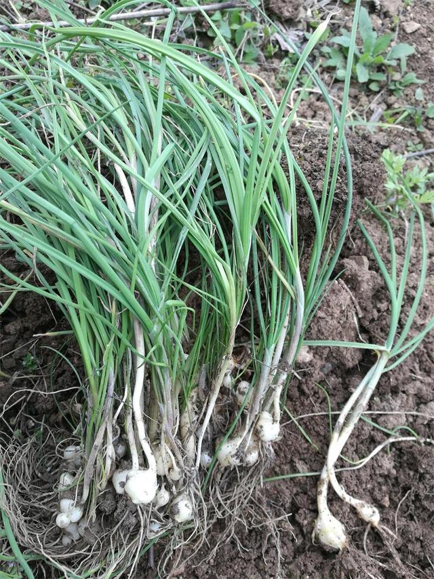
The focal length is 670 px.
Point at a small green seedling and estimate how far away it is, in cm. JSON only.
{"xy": [373, 58], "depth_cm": 45.2}
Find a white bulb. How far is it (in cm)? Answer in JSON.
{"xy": [329, 531], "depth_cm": 34.2}
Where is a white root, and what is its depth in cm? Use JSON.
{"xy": [135, 476], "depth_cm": 30.4}
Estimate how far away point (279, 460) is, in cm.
36.4
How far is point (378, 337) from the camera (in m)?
0.383
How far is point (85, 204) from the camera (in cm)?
29.4
